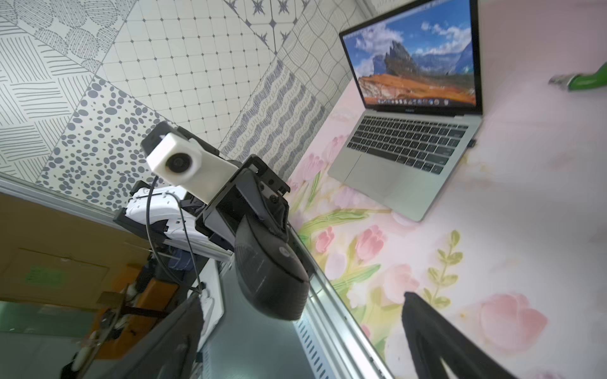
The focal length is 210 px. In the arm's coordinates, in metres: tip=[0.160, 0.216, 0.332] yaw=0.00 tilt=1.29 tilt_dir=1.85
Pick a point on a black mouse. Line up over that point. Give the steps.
Black mouse: at (269, 273)
Where the gripper would land: (474, 358)
Gap right in the picture ≈ -0.034 m
Gap up in the picture ≈ 0.023 m
Picture right, in the arm's axes = (cos(yaw), sin(yaw)) = (cos(0.00), sin(0.00)) = (1.000, 0.000)
Picture up, in the arm's axes = (-sin(yaw), cos(yaw)) = (0.000, 1.000)
Move = gap right * picture right + gap up * picture up = -0.034 * (1.000, 0.000) + 0.023 * (0.000, 1.000) = (-0.034, 0.023) m
Goal = tip + move = (0.160, 0.216) + (-0.034, 0.023) = (0.126, 0.239) m
Distance to move = sqrt((-0.034)^2 + 0.023^2) = 0.041 m
Lined up already (within 0.02 m)? 0.041 >= 0.02, so no
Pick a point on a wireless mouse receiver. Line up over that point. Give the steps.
Wireless mouse receiver: at (472, 142)
Where the gripper would land: (474, 358)
Gap right in the picture ≈ 0.129 m
Gap up in the picture ≈ 0.279 m
Picture right, in the arm's axes = (cos(yaw), sin(yaw)) = (cos(0.00), sin(0.00)) = (1.000, 0.000)
Picture up, in the arm's axes = (-sin(yaw), cos(yaw)) = (0.000, 1.000)
Move = gap right * picture right + gap up * picture up = 0.129 * (1.000, 0.000) + 0.279 * (0.000, 1.000) = (0.129, 0.279) m
Goal = tip + move = (0.160, 0.216) + (0.129, 0.279) = (0.289, 0.495) m
Distance to move = sqrt(0.129^2 + 0.279^2) = 0.307 m
Lined up already (within 0.02 m)? 0.307 >= 0.02, so no
